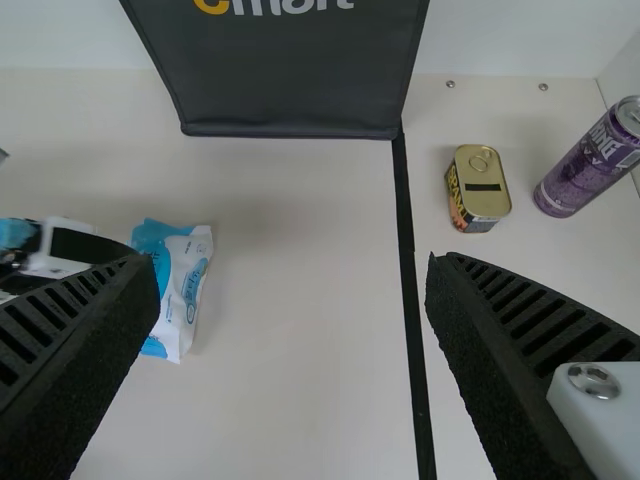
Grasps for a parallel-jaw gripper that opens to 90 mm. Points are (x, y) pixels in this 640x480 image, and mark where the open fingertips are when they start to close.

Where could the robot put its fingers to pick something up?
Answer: [[441, 216], [512, 216]]

